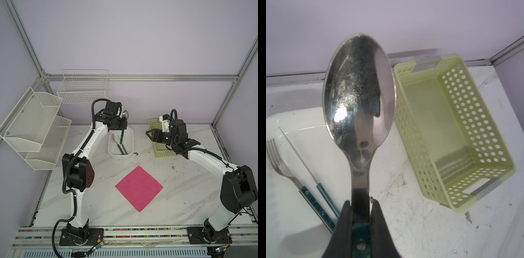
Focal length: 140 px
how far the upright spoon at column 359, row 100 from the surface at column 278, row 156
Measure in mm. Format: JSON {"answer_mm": 251}
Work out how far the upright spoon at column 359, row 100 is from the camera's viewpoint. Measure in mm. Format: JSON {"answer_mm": 87}
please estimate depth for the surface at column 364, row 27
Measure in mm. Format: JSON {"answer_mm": 272}
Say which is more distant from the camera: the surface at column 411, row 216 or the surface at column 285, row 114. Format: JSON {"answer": "surface at column 411, row 216"}
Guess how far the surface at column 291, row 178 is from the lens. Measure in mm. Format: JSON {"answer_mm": 235}
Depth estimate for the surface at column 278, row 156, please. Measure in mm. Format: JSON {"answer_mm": 232}
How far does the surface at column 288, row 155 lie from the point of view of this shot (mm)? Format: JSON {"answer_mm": 243}
